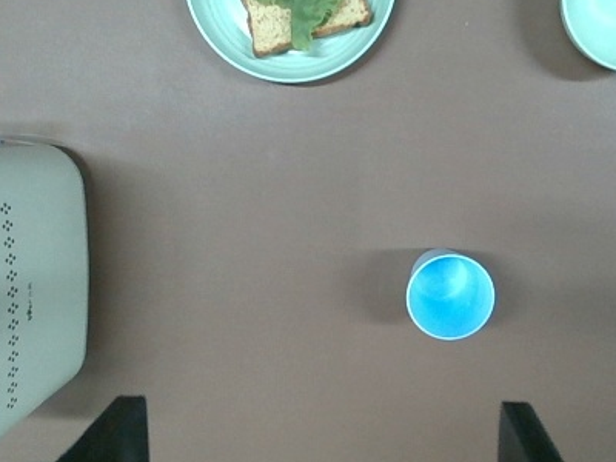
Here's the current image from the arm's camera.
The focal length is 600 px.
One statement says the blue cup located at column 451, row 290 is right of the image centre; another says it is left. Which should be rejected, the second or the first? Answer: the second
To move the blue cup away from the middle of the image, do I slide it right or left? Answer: right
